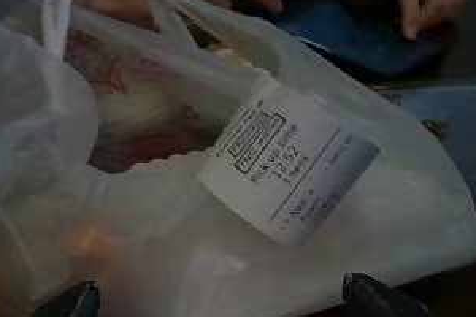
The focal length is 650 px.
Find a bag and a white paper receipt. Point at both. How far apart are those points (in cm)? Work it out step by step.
Bag: at (11, 219), depth ≈ 25.5 cm
White paper receipt: at (283, 164), depth ≈ 25.2 cm
Difference across the image ≈ 10.8 cm
Depth difference = 25.5 - 25.2 = 0.3 cm
Distance = √(difference across the image² + depth difference²) = √(10.8² + 0.3²) = 10.8 cm
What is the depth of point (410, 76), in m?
0.475
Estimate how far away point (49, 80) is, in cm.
29.6
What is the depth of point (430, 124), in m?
0.424
